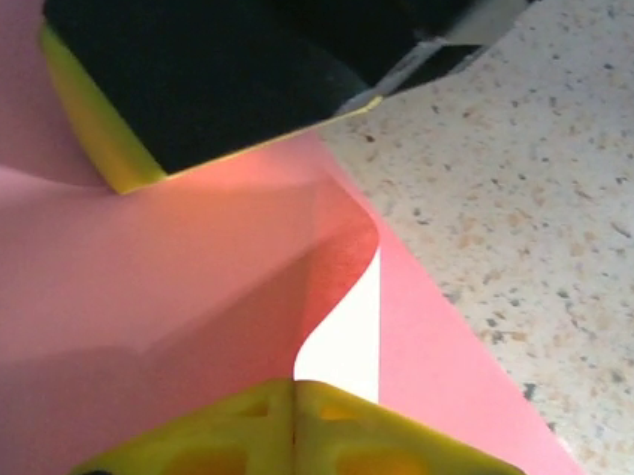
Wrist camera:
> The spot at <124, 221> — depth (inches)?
Roughly 5.1 in.
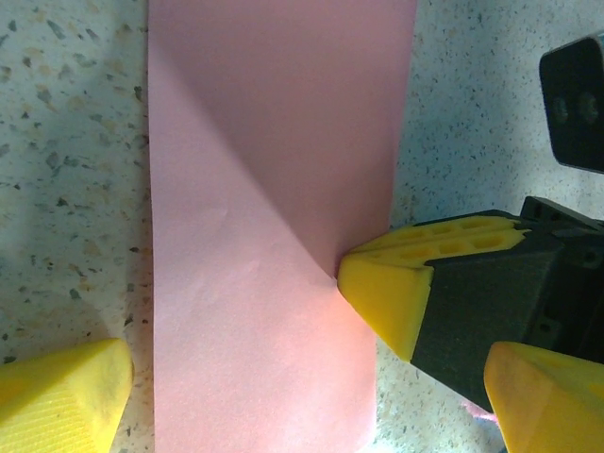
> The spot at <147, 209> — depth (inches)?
Roughly 3.9 in.
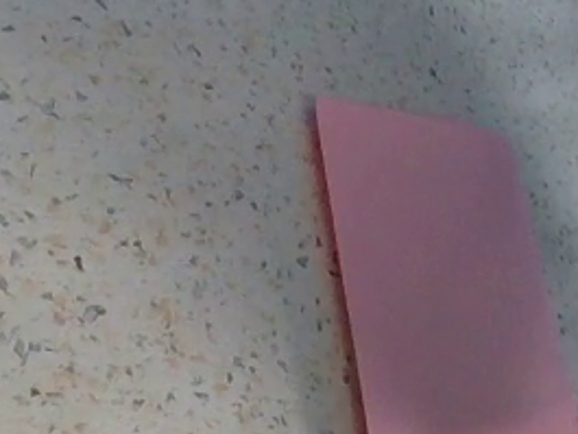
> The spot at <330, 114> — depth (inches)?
Roughly 10.7 in.
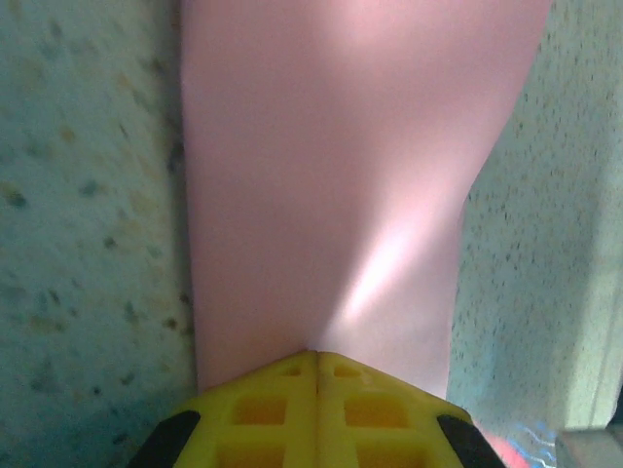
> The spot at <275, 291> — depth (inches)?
Roughly 3.4 in.
